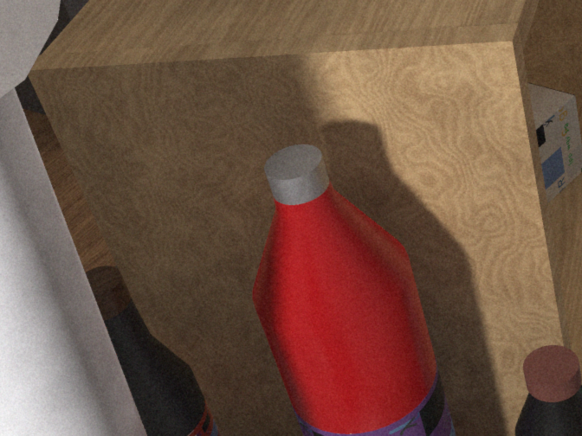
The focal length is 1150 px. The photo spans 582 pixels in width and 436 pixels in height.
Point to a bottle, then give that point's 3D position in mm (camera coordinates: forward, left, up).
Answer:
(150, 364), at (701, 86, -89)

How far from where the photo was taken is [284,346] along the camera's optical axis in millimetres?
608

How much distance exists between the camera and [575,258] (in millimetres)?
903

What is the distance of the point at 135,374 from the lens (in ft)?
2.29

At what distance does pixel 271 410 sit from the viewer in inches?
32.25

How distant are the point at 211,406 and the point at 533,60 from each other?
46.1 centimetres

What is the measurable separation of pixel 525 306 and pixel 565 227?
0.914 feet

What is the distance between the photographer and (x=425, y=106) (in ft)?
1.99

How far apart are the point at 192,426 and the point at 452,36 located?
30.3 cm

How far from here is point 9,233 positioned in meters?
0.42

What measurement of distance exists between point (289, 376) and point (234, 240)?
0.12m

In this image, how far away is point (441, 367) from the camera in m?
0.73

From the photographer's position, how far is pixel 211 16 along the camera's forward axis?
0.67 metres

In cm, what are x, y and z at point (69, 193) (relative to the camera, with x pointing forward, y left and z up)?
(294.0, 56.4, 6.3)

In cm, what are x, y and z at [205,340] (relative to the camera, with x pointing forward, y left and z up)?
(79.1, 5.9, -8.4)
